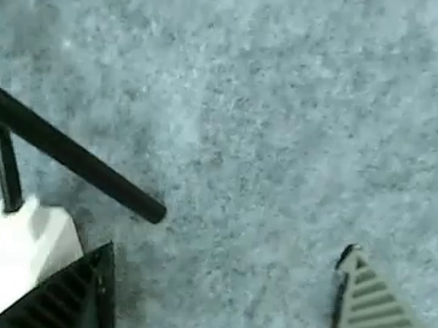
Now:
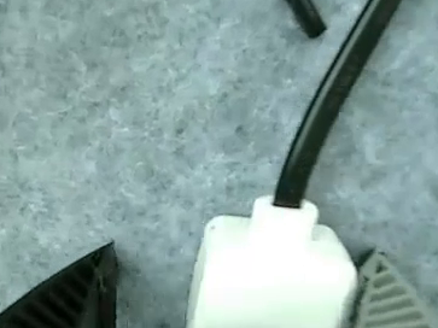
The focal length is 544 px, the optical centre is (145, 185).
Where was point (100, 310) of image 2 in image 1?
on the gripper
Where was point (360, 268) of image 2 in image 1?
on the gripper
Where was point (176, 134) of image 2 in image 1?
out of view
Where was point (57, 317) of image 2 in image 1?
on the gripper
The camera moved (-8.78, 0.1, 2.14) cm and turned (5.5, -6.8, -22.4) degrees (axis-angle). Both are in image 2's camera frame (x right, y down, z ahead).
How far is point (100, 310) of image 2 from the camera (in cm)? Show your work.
In image 1: it moves with the camera, so can't triangulate
Depth ≈ 11.6 cm
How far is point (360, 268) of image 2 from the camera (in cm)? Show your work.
In image 1: it moves with the camera, so can't triangulate
Depth ≈ 11.6 cm
